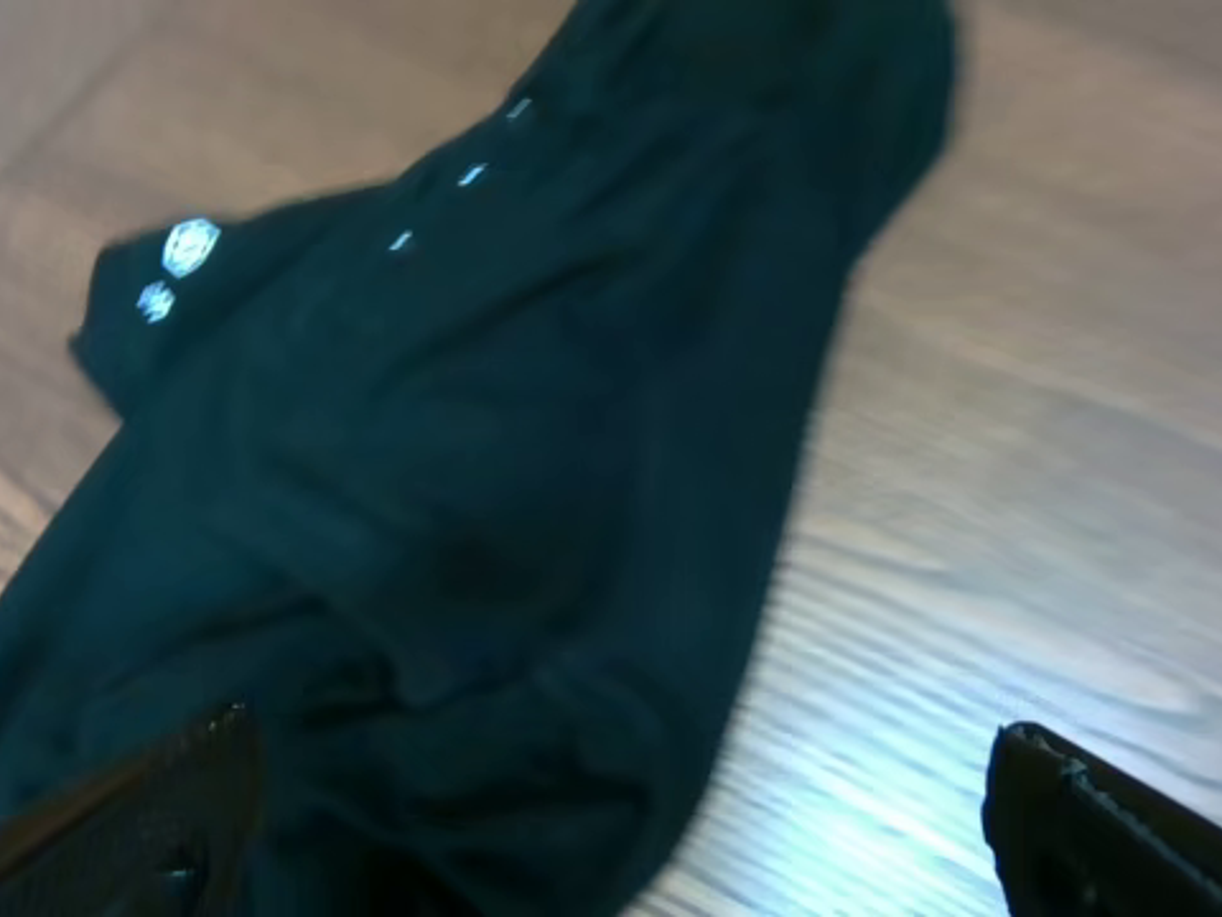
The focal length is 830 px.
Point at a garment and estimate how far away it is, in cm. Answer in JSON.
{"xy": [411, 536], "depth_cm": 26.3}
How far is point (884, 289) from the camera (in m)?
0.315
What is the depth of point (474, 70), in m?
0.352
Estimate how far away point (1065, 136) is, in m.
0.340
